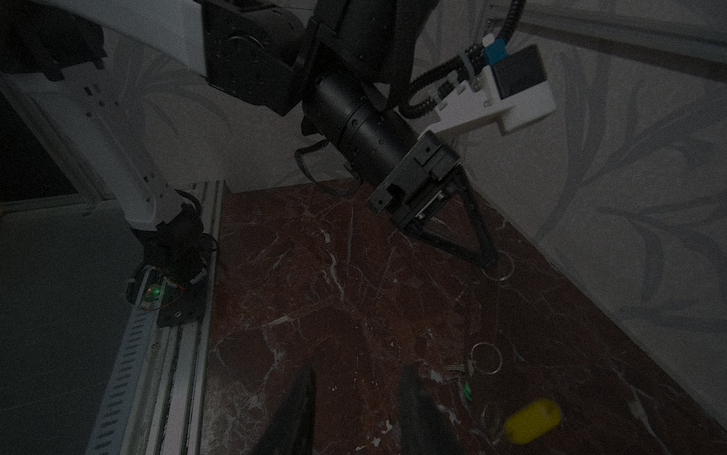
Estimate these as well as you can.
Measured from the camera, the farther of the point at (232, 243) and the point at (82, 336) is the point at (232, 243).
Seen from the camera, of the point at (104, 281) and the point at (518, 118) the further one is the point at (104, 281).
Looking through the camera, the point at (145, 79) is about fifty-seven centimetres away.
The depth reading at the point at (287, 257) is fifty-five centimetres.
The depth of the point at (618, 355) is forty-three centimetres.
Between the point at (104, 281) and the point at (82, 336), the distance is eleven centimetres.
